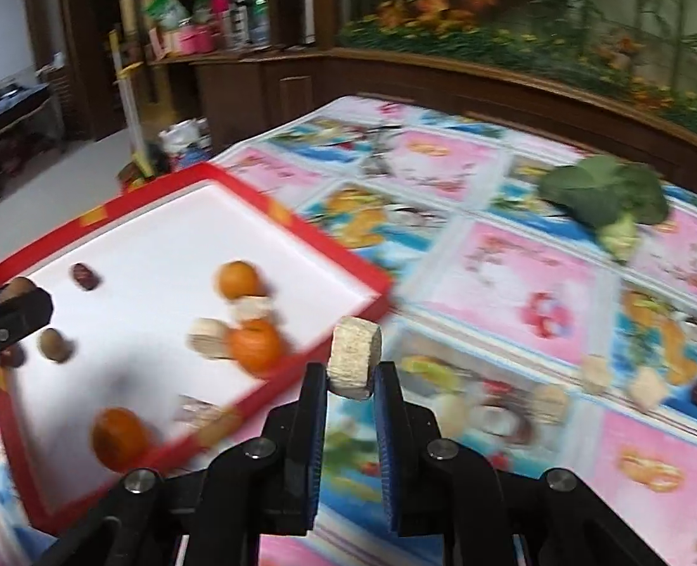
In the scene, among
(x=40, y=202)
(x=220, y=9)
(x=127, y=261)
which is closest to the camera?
(x=127, y=261)

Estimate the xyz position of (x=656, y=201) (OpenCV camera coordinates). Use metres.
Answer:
(0.289, -0.075, 0.275)

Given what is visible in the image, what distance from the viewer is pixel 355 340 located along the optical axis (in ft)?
0.396

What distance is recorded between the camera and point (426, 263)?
0.295 meters

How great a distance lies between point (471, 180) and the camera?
0.396 m

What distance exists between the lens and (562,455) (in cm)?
17.3

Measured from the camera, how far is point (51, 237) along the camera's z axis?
0.279m

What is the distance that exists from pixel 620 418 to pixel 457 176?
0.978 ft

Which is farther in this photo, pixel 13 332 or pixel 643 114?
pixel 643 114

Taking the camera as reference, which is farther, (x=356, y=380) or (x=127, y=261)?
(x=127, y=261)

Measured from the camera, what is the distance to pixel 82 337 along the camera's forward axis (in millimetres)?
228

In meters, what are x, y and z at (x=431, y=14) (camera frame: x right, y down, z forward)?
(0.263, -0.839, 0.994)

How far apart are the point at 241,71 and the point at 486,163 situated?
123.8 centimetres

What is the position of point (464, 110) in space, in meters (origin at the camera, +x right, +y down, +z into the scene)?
(0.363, -0.539, 1.101)

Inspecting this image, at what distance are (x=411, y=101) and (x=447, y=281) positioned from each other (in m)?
1.093

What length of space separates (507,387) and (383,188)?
242mm

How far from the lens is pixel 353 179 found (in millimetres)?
398

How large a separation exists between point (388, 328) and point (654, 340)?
0.205m

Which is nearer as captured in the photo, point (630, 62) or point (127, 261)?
point (127, 261)

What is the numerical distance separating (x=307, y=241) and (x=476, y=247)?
0.137m

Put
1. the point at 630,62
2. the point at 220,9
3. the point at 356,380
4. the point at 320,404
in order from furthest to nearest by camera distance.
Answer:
the point at 220,9, the point at 630,62, the point at 356,380, the point at 320,404

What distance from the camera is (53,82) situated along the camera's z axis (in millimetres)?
2583

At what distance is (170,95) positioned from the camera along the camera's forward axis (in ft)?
5.642
